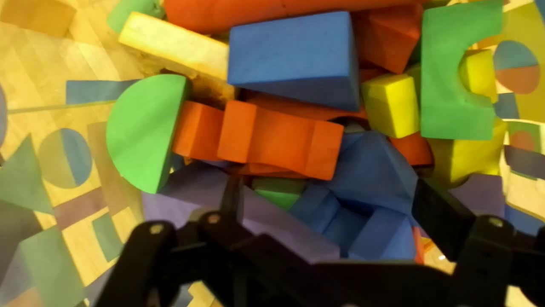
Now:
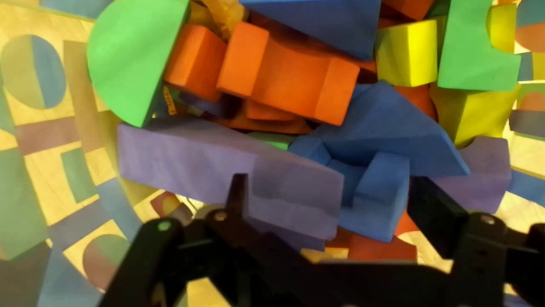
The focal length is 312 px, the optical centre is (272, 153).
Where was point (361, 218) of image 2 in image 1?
hidden
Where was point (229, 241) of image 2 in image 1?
on the gripper
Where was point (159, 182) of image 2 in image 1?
hidden
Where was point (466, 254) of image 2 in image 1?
on the gripper
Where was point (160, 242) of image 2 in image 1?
on the gripper
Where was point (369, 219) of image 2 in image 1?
hidden
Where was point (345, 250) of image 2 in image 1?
hidden
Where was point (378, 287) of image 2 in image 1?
on the gripper
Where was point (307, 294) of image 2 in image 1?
on the gripper
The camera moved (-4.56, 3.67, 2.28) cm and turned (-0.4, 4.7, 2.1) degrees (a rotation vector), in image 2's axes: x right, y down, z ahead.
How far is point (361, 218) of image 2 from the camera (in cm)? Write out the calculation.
Same point in image 1: hidden, so can't triangulate
Depth by eye ≈ 17.2 cm
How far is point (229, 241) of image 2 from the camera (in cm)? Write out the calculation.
Same point in image 1: it moves with the camera, so can't triangulate
Depth by eye ≈ 9.8 cm
